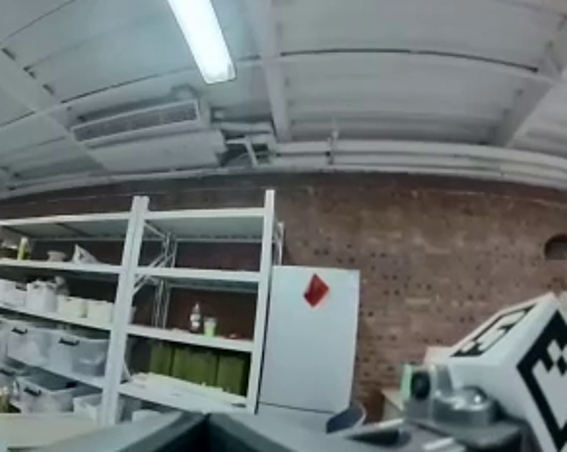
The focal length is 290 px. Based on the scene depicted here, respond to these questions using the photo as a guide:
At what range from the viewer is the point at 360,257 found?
2483 millimetres

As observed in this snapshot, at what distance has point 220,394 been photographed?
1.688 metres

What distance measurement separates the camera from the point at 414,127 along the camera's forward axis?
2.727 m

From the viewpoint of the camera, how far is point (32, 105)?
183.6 centimetres

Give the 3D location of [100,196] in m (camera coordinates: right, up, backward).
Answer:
(-2.037, 0.389, -2.899)

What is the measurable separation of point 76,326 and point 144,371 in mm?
731

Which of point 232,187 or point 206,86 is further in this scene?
point 232,187

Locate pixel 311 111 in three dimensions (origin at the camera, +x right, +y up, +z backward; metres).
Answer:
(0.267, 0.992, -2.592)

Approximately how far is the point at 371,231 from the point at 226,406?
178.6 centimetres

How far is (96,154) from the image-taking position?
2427 mm

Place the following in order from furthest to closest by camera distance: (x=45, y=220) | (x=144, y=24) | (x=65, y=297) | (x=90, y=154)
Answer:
(x=90, y=154)
(x=45, y=220)
(x=65, y=297)
(x=144, y=24)

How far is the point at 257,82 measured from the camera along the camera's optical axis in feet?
7.430

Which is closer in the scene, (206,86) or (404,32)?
(404,32)

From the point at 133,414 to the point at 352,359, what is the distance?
1802 mm

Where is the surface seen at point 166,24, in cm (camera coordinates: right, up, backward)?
(-67.9, 136.0, -166.7)

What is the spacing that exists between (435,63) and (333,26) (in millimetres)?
805

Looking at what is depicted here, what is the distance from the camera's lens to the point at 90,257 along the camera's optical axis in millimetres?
2112

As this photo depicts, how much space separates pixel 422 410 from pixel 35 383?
2.703 m

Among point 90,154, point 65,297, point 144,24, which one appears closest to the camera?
point 144,24

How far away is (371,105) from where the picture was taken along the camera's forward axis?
2.508 meters

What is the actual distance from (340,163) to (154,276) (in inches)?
68.52

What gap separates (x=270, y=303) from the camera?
1.772 m

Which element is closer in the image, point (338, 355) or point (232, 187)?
point (338, 355)
